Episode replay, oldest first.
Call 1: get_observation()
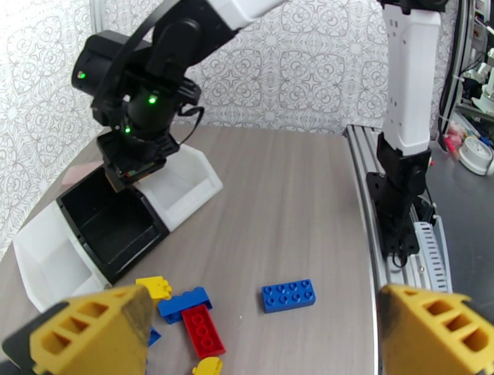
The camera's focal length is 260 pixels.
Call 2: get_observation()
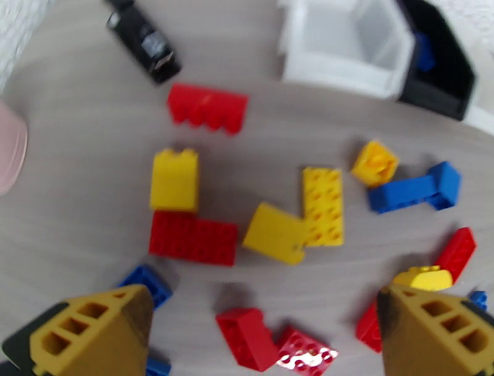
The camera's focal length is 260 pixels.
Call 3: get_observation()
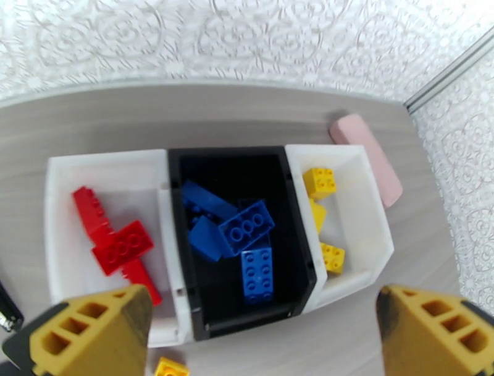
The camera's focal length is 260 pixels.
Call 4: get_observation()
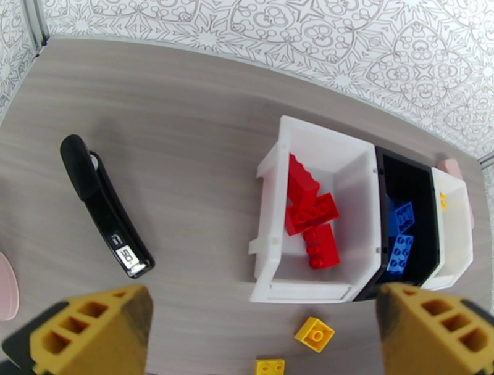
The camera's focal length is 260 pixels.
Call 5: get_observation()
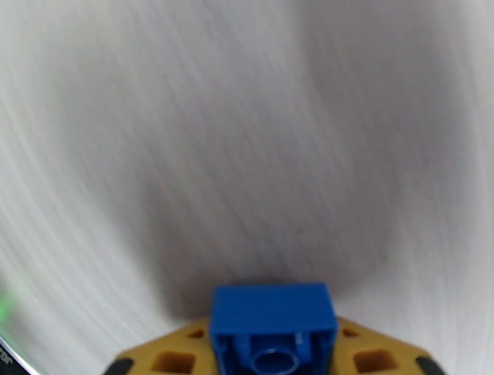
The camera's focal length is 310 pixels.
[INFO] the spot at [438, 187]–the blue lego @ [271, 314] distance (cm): 6.7
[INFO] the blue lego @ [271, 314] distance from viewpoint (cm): 7.5
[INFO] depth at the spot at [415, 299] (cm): 10.4
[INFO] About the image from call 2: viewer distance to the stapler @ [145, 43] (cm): 18.8
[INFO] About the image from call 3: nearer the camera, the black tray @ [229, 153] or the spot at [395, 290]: spot at [395, 290]
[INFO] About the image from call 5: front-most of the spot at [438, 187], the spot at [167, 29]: spot at [167, 29]
